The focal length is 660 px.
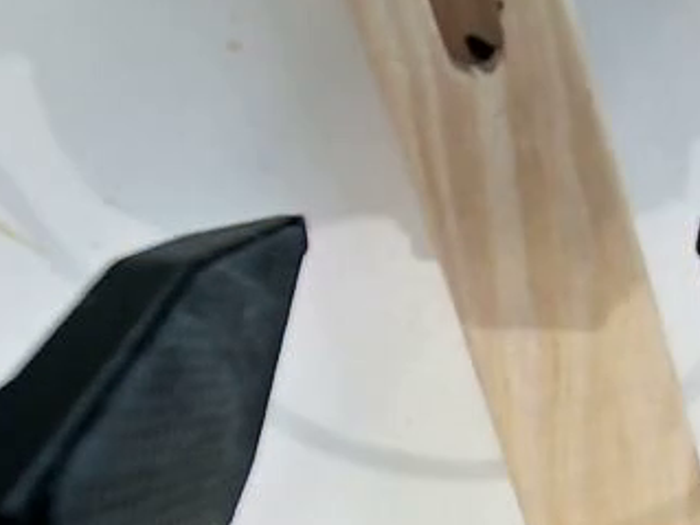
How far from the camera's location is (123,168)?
0.144 metres

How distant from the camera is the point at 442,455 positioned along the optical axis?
0.482ft

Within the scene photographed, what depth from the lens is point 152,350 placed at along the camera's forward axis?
6.7 cm

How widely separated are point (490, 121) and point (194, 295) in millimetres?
54

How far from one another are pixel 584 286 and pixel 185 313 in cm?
6.5

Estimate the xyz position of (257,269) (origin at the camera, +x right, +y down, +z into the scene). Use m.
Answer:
(-0.011, 0.001, 0.089)

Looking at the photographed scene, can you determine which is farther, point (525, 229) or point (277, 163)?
point (277, 163)

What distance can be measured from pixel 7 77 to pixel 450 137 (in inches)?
3.58

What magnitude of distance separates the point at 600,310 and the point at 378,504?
2.83 inches

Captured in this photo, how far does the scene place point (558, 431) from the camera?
0.116 meters

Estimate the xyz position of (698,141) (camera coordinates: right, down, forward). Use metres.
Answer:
(0.069, -0.024, 0.120)

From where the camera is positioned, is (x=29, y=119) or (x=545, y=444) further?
(x=29, y=119)

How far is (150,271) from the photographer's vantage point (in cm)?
7.6

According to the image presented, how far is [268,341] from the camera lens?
0.313ft

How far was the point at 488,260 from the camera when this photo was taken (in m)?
0.109

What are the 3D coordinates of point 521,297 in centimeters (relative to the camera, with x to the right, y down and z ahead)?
(2.9, 0.6, 11.0)

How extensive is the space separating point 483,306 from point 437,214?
0.018 metres

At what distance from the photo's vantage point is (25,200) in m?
0.149

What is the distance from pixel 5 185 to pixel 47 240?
0.013 meters

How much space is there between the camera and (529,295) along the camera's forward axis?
0.109 m
